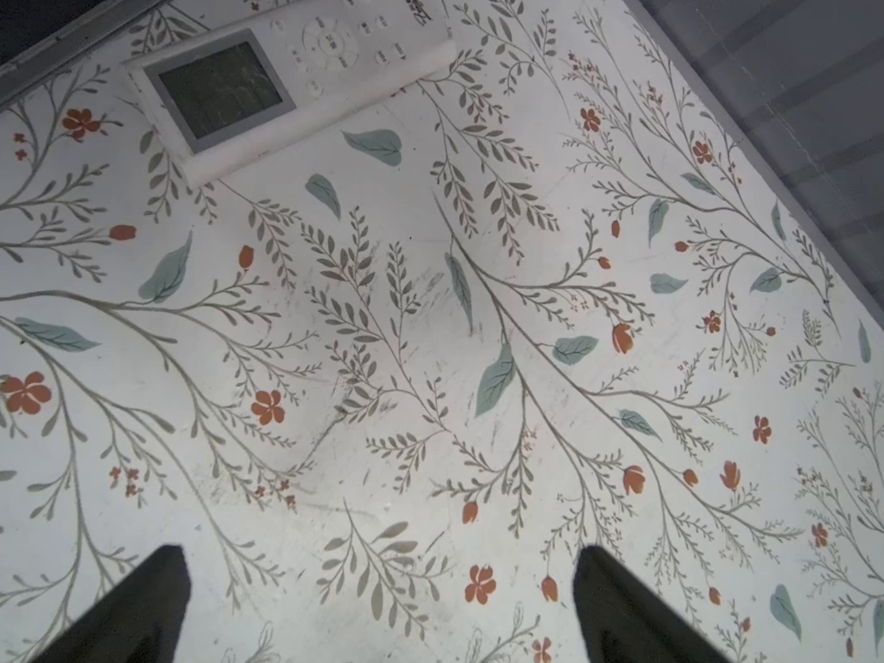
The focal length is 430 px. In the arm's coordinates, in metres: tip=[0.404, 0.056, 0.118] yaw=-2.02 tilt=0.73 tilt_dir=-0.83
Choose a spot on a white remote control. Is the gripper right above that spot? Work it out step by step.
White remote control: at (296, 63)
Where the gripper would land: (306, 490)
Gap right in the picture ≈ -0.013 m
Gap up in the picture ≈ 0.178 m
Picture right, in the arm's axes = (cos(yaw), sin(yaw)) = (cos(-2.02), sin(-2.02)) = (-0.434, -0.901)
Picture up, in the arm's axes = (-sin(yaw), cos(yaw)) = (0.901, -0.434)
Move = gap right × picture right + gap up × picture up = -0.013 × (-0.434, -0.901) + 0.178 × (0.901, -0.434) = (0.166, -0.066) m
New position = tip + move = (0.404, 0.056) + (0.166, -0.066) = (0.570, -0.010) m
Distance to move = √(0.166² + (-0.066)²) = 0.179 m
Lined up (within 0.02 m)? 0.179 ≥ 0.02, so no
